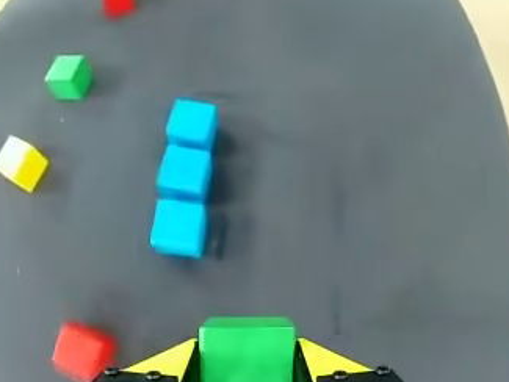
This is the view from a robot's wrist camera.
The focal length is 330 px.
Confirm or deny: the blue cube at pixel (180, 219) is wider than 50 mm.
No
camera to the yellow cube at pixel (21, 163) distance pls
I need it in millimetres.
202 mm
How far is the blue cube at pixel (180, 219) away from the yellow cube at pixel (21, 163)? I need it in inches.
5.5 in
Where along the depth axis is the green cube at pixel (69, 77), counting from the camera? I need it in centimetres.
22.6 cm
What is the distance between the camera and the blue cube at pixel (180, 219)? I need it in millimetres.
202 mm
